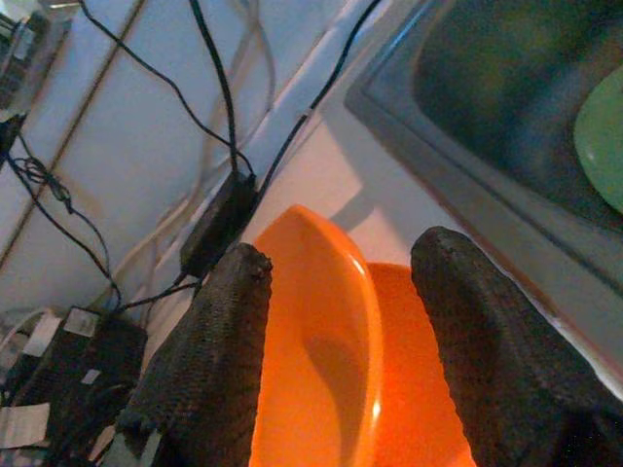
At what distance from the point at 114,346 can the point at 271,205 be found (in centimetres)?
28.3

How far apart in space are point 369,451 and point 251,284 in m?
0.057

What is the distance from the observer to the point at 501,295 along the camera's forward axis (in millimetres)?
70

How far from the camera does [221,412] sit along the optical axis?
63 millimetres

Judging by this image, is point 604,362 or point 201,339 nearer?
point 201,339

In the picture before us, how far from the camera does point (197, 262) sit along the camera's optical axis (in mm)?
461

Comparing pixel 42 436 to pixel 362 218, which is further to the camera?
pixel 42 436

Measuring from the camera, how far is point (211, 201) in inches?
18.81

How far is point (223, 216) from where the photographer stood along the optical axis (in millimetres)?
445

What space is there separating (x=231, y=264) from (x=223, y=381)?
0.032 m

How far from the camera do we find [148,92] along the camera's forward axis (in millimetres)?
395

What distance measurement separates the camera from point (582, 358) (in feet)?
0.201

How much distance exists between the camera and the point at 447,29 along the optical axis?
0.333m

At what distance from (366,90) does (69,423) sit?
50.3cm

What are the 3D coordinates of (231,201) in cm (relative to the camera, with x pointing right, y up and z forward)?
(-9.5, 3.9, 44.2)

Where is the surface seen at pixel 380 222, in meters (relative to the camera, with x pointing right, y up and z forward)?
(0.045, 0.010, 0.271)

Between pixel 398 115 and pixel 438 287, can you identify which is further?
pixel 398 115

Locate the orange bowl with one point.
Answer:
[317,359]
